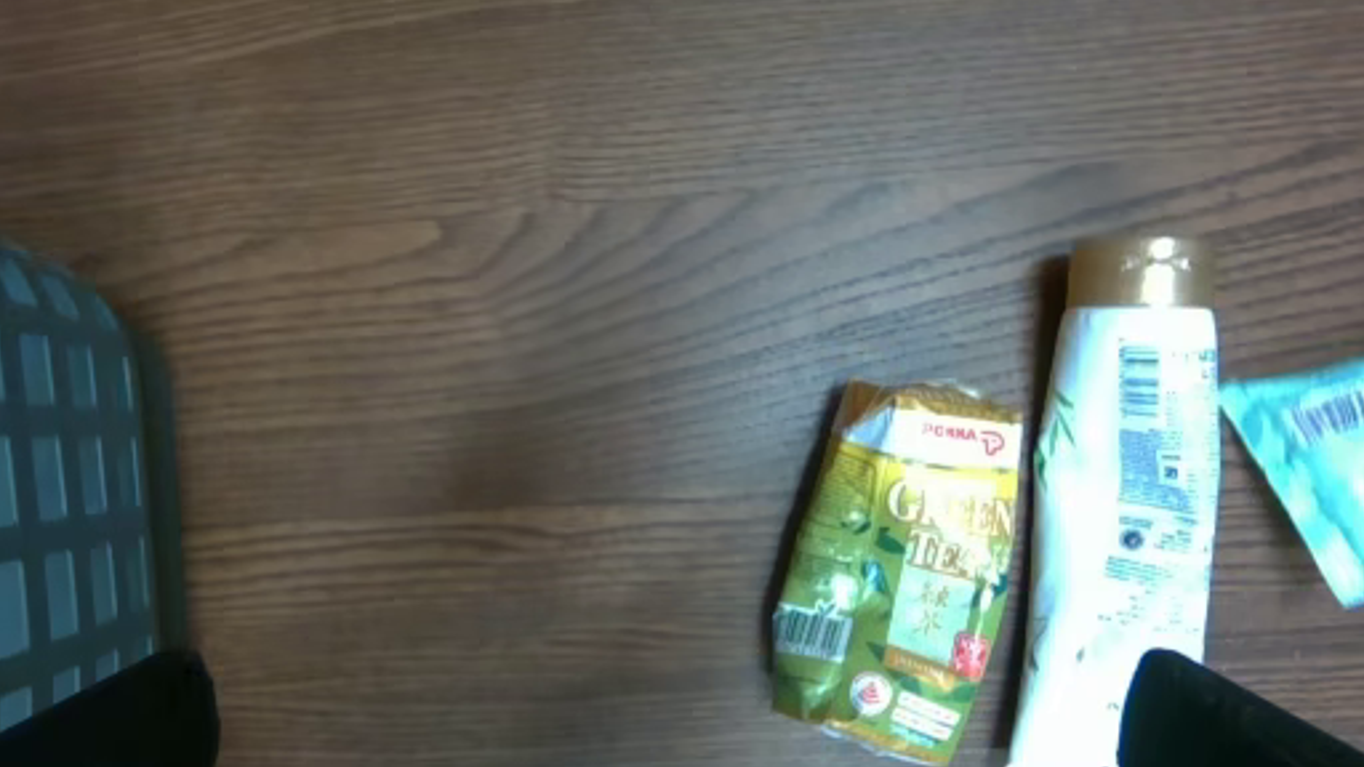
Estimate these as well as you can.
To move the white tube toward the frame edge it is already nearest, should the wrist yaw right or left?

left

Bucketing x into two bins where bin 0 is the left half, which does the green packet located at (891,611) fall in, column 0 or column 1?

column 1

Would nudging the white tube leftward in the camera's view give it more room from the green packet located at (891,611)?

no

